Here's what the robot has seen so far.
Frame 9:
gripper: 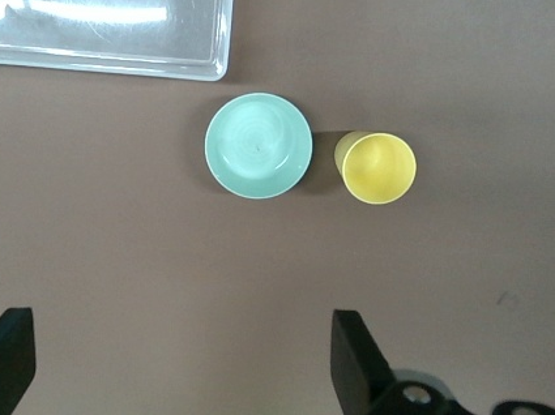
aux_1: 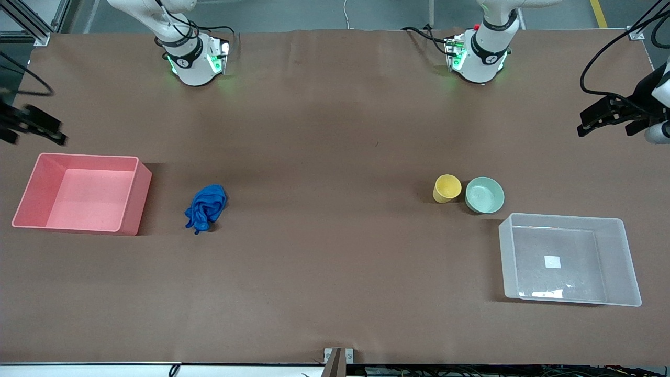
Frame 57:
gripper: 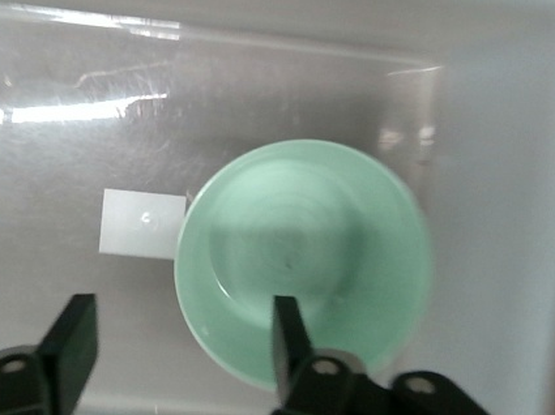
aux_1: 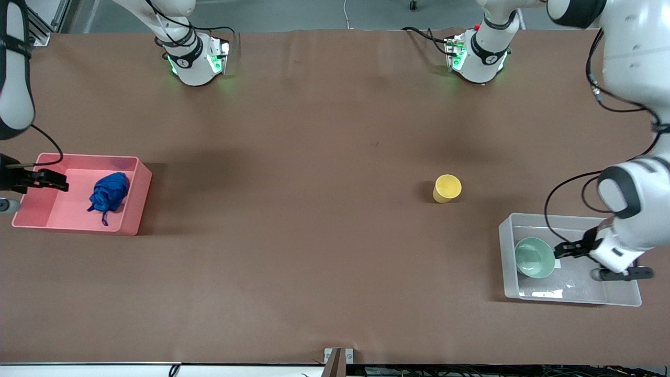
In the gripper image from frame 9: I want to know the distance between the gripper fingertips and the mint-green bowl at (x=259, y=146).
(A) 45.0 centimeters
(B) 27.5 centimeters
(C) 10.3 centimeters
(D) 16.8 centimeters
A
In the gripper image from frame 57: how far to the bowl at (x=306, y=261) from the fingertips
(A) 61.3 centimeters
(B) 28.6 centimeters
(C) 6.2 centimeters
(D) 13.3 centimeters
D
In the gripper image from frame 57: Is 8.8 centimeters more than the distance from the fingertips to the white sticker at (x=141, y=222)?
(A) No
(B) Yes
A
